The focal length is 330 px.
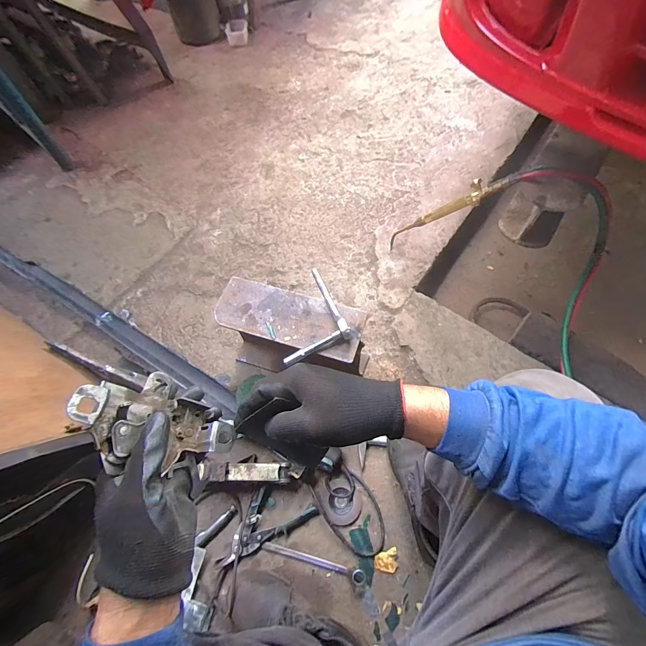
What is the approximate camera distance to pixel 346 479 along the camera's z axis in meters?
0.779

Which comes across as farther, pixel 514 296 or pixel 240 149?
pixel 240 149

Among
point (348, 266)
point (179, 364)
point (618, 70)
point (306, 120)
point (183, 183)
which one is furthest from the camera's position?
point (306, 120)

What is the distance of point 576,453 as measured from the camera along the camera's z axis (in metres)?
0.263

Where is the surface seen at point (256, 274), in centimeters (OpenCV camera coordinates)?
(-21.7, -15.9, 106.2)

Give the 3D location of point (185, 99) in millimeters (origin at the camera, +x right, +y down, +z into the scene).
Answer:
(-639, -1036, 1513)

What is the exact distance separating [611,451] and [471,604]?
0.761 ft

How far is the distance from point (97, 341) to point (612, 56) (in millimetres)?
1308

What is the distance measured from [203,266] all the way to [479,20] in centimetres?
92.2

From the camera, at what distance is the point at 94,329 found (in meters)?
1.031

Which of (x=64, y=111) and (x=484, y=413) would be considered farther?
(x=64, y=111)

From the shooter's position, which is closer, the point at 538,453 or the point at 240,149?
the point at 538,453

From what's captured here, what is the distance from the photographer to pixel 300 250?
109.0 cm

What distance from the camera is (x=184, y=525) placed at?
289mm

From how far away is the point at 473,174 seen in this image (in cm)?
122.1

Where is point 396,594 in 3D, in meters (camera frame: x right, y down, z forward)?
(0.154, 0.566, 0.679)

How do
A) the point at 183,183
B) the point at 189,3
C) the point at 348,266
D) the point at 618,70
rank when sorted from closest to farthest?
1. the point at 618,70
2. the point at 348,266
3. the point at 183,183
4. the point at 189,3

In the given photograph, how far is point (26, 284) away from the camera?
1.097 m

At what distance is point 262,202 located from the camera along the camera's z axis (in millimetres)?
1198

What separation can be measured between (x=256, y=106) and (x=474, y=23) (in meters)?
1.144

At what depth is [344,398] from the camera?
0.996 feet

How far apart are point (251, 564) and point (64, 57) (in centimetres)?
205.2

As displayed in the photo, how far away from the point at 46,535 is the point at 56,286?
0.785 meters
